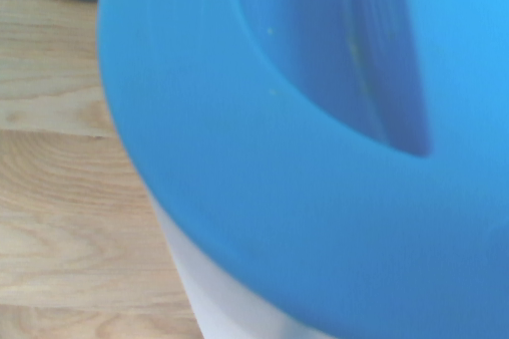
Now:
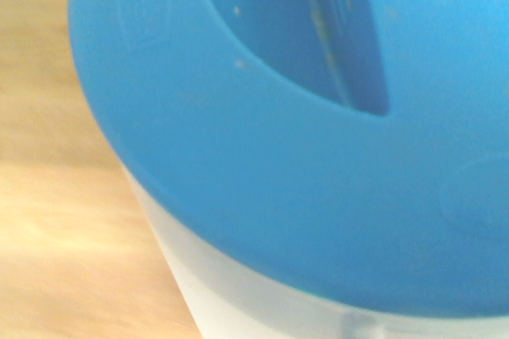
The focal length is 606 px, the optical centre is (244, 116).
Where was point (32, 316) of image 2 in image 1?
out of view
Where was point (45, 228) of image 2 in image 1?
out of view
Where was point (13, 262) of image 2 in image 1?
out of view
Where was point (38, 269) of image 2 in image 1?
out of view
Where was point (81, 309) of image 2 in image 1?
out of view
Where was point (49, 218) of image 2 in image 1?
out of view
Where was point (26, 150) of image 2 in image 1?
out of view
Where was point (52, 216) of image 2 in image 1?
out of view
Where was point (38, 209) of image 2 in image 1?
out of view
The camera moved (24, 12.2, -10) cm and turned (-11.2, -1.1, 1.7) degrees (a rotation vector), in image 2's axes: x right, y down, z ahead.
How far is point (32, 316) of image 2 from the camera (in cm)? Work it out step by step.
Same point in image 1: out of view, so can't triangulate
Depth ≈ 33.9 cm
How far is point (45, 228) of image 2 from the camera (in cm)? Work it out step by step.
Same point in image 1: out of view, so can't triangulate
Depth ≈ 35.3 cm
